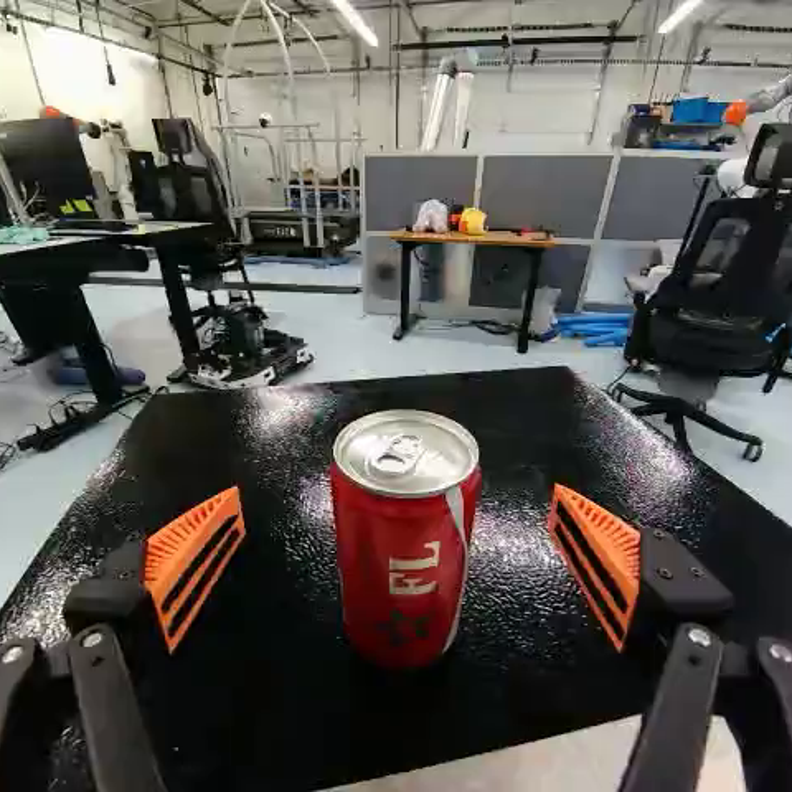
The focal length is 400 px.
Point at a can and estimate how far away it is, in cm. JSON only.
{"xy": [408, 571], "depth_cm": 14.7}
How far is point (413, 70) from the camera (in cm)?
598.1
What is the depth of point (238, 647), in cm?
18.5
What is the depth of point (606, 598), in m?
0.133
